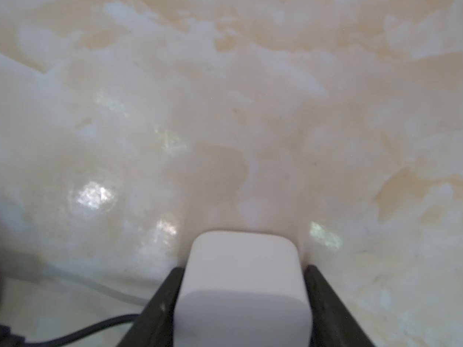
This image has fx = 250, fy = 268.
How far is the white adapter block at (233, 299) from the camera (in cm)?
7.1
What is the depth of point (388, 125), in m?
0.082
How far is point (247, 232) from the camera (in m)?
0.092
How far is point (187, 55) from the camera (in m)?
0.076
